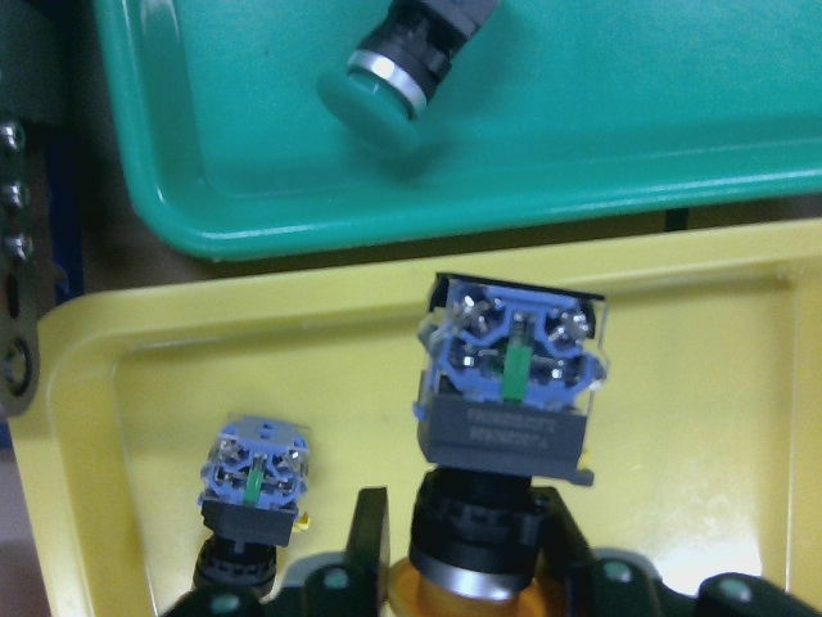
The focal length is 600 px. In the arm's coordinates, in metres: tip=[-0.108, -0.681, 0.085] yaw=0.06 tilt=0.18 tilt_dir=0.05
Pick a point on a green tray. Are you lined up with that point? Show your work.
Green tray: at (581, 109)
Going straight down, the gripper lands at: (457, 523)
Gap right in the image ≈ 0.072 m
Gap up in the image ≈ 0.125 m
Image right, in the arm's axes = (cos(yaw), sin(yaw)) = (cos(0.06), sin(0.06)) = (0.998, 0.060)
Image up, in the arm's axes = (-sin(yaw), cos(yaw)) = (-0.060, 0.998)
Move = gap right × image right + gap up × image up = 0.072 × (0.998, 0.060) + 0.125 × (-0.060, 0.998) = (0.064, 0.129) m
New position = tip + move = (-0.108, -0.681) + (0.064, 0.129) = (-0.044, -0.552) m
Distance to move = √(0.064² + 0.129²) = 0.144 m
Lined up (within 0.02 m)? 0.144 ≥ 0.02, so no
